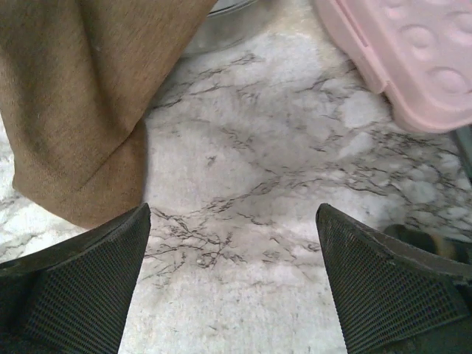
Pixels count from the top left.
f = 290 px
Query: Pulling the pink tray near <413, 59> to centre it in the picture: is the leading edge its right or left side?
Result: Left
Query: To tow the brown cloth near <81, 96> toward the nearer side edge of the picture, do you pull it right?
Result: No
Query: To get the brown cloth near <81, 96> centred in the shot as soon as possible, should the camera turn right or left?
Result: Left
Query: Which half of the photo could you skip when looking for the part of the pink tray near <413, 59>, left or right?
Result: Left
